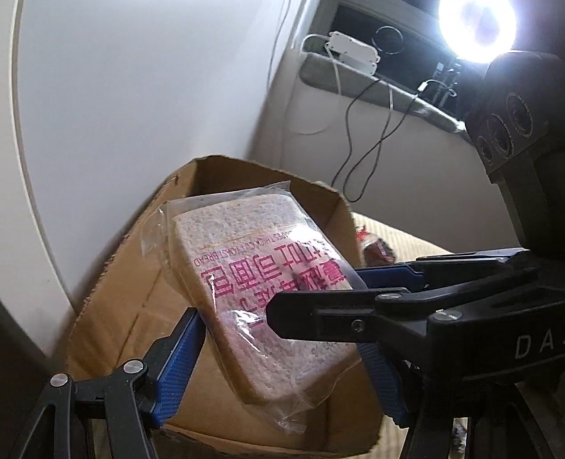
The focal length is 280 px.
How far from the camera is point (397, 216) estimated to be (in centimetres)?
73.5

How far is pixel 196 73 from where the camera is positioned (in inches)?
8.14

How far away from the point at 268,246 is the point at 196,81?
183 mm

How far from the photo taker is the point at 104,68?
98 mm

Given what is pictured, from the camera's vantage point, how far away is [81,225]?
0.420ft

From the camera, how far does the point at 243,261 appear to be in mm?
118

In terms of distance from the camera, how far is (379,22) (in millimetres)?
1032

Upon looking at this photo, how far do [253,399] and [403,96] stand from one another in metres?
0.68

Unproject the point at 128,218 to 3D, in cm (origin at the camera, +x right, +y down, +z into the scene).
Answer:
(-11.7, -0.9, 18.6)

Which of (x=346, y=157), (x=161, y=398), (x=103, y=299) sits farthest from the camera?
(x=346, y=157)

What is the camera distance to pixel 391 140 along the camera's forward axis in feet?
2.04

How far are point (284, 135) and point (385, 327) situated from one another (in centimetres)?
65.8

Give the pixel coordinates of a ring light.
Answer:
[477,20]

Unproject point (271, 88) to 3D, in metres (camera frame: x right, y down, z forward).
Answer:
(-0.025, -0.340, 0.601)

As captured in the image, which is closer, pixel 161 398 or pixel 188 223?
pixel 161 398

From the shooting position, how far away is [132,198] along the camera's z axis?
0.18 meters

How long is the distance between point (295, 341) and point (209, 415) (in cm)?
9.8

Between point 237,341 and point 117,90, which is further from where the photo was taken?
point 117,90
